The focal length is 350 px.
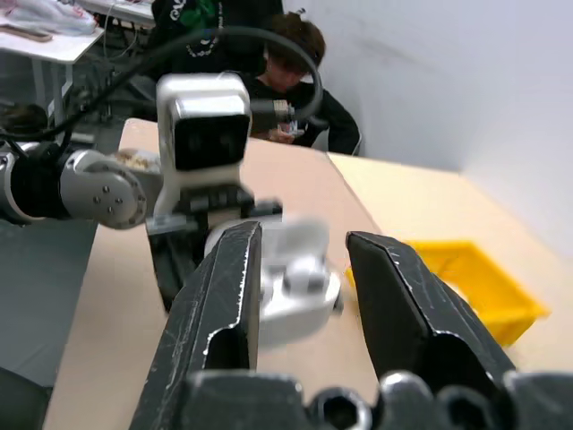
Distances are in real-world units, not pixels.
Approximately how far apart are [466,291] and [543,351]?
0.331 feet

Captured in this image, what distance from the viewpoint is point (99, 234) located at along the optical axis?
37.6cm

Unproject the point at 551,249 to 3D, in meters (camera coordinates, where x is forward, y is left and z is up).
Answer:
(0.659, -0.507, -0.068)

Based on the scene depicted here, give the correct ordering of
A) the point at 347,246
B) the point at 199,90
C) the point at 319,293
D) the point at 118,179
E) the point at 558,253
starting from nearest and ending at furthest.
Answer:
the point at 347,246, the point at 319,293, the point at 199,90, the point at 118,179, the point at 558,253

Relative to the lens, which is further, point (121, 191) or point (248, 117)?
point (121, 191)

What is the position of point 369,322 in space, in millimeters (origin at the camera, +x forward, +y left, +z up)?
(84, -21, -26)

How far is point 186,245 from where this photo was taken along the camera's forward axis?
18.9 centimetres

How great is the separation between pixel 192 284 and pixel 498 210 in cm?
83.6

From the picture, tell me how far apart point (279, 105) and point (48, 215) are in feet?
0.74

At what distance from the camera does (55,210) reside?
29.1cm

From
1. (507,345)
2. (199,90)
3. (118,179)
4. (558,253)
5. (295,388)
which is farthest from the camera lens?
(558,253)

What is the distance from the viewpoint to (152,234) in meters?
0.18

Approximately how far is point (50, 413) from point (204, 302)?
25.1 cm

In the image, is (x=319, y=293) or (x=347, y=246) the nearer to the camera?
(x=347, y=246)

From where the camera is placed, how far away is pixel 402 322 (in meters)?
0.07

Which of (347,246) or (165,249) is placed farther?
(165,249)

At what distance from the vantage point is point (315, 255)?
0.471 feet

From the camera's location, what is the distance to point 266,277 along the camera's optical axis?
13.6cm

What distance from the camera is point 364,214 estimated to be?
0.58 meters

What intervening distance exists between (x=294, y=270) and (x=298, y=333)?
0.03m

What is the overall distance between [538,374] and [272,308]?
0.09 m

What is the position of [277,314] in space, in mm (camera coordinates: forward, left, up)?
(130, 2, -37)

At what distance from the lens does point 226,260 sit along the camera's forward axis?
2.82 inches
